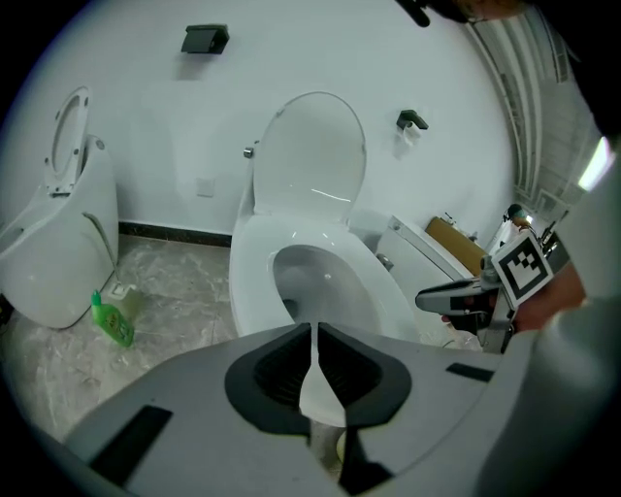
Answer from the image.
closer: the spot at (342, 186) or the spot at (215, 270)	the spot at (342, 186)
farther of the lid at pixel (311, 149) and the spot at (200, 264)	the spot at (200, 264)
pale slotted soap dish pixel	pale slotted soap dish not visible
